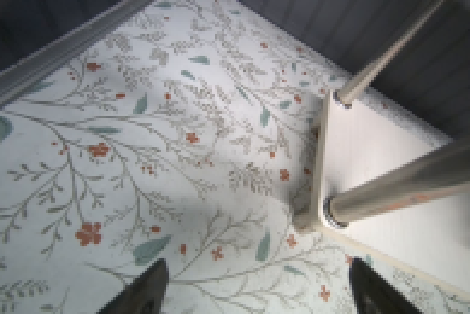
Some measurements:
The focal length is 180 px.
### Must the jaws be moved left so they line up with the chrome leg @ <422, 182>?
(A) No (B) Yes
A

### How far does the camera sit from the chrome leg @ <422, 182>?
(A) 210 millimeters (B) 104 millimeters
B

